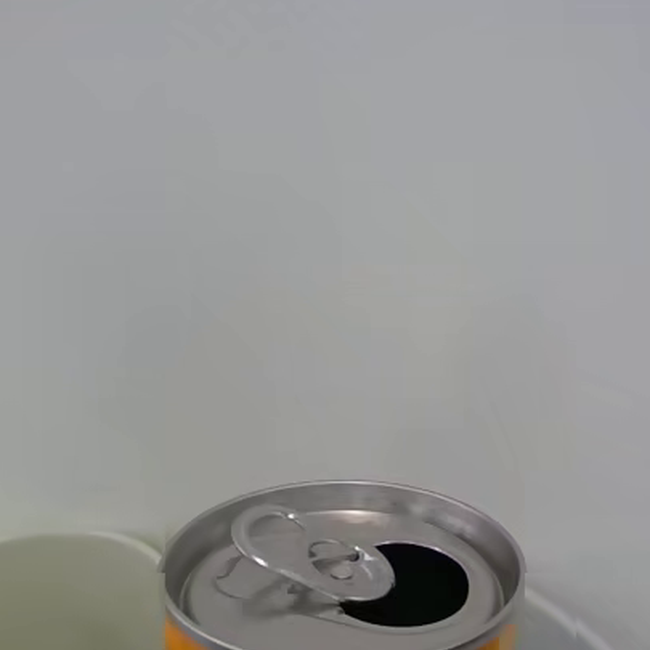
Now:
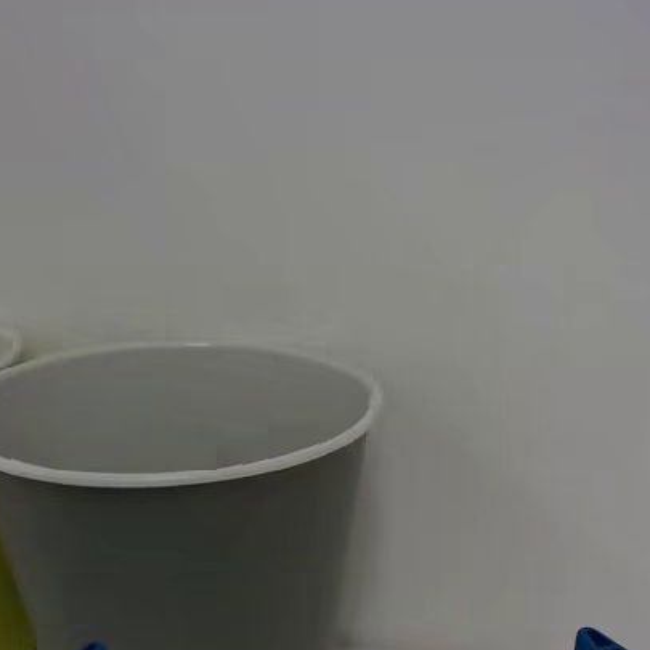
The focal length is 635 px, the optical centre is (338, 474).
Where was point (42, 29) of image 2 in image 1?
[177, 231]
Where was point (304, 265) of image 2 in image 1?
[526, 496]
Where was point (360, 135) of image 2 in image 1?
[618, 351]
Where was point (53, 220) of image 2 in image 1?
[201, 439]
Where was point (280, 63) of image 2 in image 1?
[504, 262]
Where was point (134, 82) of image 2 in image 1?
[298, 288]
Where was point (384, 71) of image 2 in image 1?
out of view
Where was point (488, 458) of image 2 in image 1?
out of view
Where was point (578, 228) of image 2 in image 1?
out of view
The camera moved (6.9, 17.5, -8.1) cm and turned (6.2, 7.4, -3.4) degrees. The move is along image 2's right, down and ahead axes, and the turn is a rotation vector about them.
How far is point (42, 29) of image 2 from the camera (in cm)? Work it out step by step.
In image 1: (177, 231)
Lens distortion: too large to triangulate
Depth ~ 36.1 cm
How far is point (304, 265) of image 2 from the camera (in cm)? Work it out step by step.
In image 1: (526, 496)
Lens distortion: small
With the camera's turn undone = (526, 496) rotated by (-6.2, -7.4, 3.4) degrees = (437, 572)
Shift in y = 572 - 265 = 307 px
Pixels from centre = 572 - 474 = 98 px
Depth = (focal length * move down - pixels from centre * move ahead) / shift = (635 * 17.5 - 98 * (-8.1)) / 307 = (11112.5 - (-793.8)) / 307 = 11906.3 / 307 = 38.8 cm
